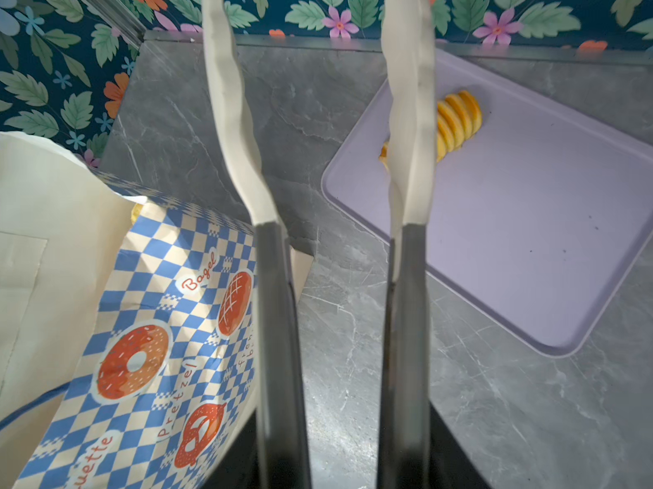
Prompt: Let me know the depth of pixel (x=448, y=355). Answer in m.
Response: 0.350

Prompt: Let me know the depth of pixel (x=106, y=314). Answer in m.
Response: 0.168

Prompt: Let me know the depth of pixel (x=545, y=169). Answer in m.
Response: 0.345

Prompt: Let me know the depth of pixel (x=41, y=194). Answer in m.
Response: 0.227

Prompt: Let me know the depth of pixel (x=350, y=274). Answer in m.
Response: 0.401

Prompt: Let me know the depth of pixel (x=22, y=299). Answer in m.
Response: 0.236

